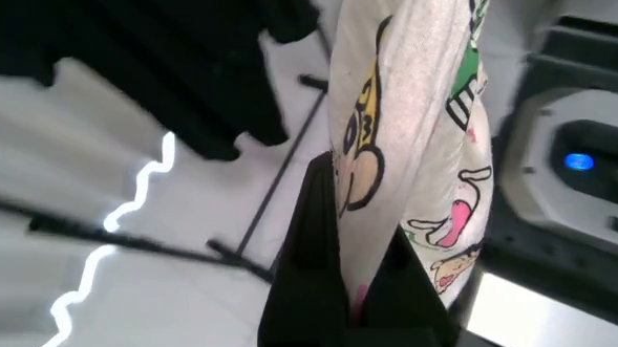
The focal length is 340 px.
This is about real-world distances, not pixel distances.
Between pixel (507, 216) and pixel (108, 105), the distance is 122.7 centimeters.
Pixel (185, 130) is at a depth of 79.3 centimeters.
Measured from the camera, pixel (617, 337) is 25.0 centimeters away.
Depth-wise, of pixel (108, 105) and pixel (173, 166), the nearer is pixel (108, 105).
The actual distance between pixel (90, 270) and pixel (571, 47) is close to 157.0 centimeters.
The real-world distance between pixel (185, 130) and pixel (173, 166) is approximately 64.9 centimeters.
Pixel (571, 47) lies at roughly 35.1 centimeters from the camera.
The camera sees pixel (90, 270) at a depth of 131.8 centimeters.
